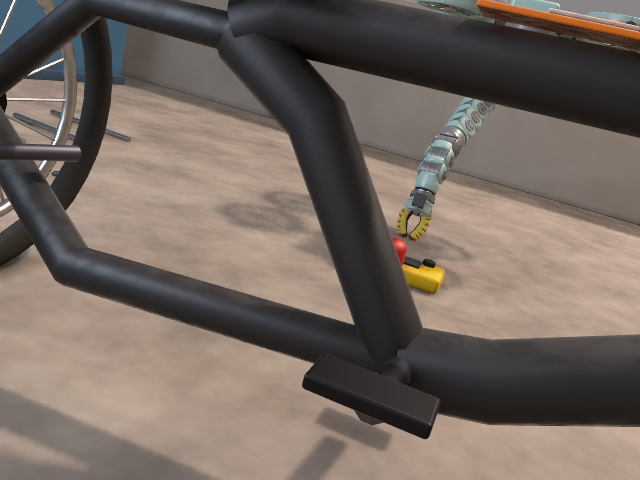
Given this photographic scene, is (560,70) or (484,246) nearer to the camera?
(560,70)

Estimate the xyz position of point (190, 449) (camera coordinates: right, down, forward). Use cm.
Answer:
(-17.0, 27.5, 78.1)

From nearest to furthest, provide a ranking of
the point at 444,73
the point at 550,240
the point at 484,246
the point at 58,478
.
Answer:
1. the point at 444,73
2. the point at 58,478
3. the point at 484,246
4. the point at 550,240

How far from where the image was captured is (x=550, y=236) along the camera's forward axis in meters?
2.725

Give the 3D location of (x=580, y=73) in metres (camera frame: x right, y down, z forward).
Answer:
(0.257, -0.164, 0.587)

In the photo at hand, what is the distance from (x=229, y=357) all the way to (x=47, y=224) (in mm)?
381

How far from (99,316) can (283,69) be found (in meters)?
0.613

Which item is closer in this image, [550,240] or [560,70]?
[560,70]

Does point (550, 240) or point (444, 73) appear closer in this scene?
point (444, 73)

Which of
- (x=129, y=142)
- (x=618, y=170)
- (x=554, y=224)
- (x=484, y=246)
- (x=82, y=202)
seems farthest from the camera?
(x=618, y=170)

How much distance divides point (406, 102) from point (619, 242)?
5.591ft

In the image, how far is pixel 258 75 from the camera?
67.6 centimetres

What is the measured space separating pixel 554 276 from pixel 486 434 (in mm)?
1218

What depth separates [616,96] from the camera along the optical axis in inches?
22.91

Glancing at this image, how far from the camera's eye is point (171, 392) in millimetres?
890

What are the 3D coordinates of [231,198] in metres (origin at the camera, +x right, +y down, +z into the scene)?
(-0.300, -0.141, 2.017)

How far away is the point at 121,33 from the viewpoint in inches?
160.32

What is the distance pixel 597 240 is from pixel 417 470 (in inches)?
95.06

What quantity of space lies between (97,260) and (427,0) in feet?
4.971

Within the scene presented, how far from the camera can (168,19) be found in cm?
73.6

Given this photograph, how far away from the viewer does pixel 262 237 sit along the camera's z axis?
1697 millimetres

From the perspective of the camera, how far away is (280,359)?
1.062 metres

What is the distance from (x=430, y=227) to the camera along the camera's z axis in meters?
2.318
